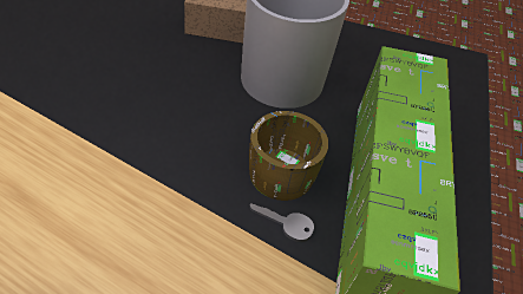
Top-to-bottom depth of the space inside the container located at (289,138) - 1.4 inches
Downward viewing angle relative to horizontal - 49°
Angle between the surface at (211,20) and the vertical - 0°
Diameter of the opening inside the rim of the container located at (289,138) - 1.9 inches
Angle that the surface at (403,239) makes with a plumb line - 90°
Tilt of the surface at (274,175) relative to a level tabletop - 88°
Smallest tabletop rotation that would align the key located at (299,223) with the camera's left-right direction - 25°
